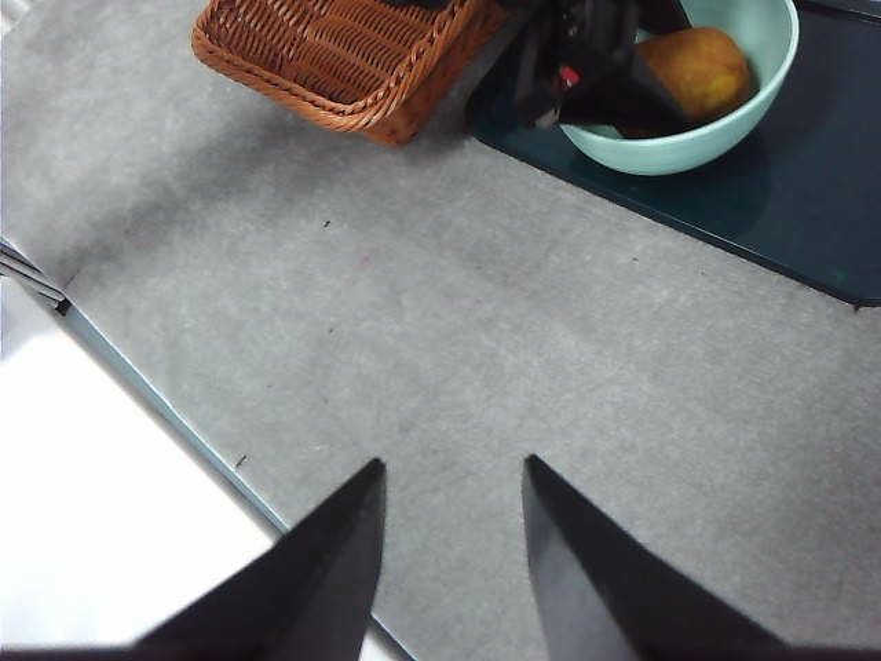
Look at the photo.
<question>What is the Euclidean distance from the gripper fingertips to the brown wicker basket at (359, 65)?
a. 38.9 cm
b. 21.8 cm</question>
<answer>a</answer>
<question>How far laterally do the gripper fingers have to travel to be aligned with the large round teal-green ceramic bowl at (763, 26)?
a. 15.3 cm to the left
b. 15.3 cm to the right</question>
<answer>b</answer>
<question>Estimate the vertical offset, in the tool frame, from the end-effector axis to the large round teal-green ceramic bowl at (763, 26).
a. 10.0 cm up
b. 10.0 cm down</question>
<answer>a</answer>
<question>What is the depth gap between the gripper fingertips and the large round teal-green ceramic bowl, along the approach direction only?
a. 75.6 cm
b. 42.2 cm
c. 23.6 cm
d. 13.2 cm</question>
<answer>c</answer>
